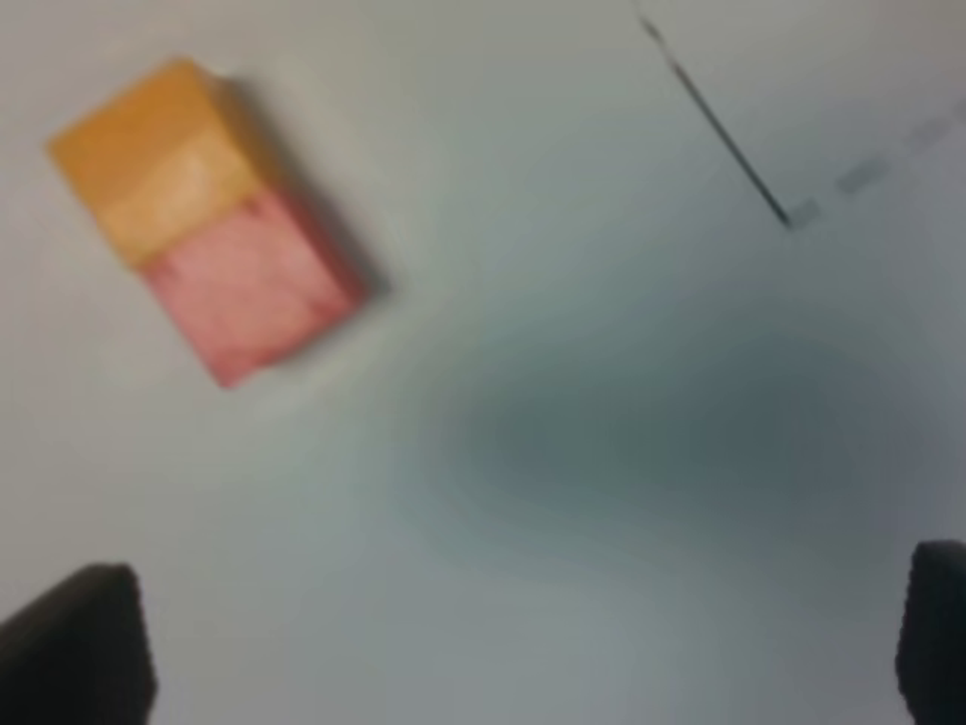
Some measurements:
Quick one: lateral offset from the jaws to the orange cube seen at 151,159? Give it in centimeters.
The side offset from the fingertips to the orange cube seen at 151,159 works out to 8.7 centimeters to the left.
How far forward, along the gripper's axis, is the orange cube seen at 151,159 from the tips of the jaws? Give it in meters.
The fingertips would draw even with the orange cube seen at 151,159 after a forward move of 0.134 meters.
